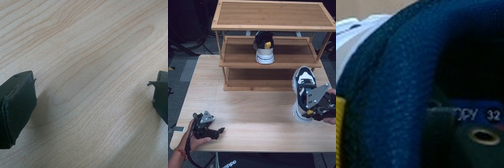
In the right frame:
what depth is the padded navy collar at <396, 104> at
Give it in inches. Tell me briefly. Roughly 3 inches.
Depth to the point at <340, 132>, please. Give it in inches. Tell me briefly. Close to 3 inches.
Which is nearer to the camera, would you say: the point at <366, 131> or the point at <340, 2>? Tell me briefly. The point at <366, 131>.
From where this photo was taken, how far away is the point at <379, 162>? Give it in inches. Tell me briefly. 3 inches or so.
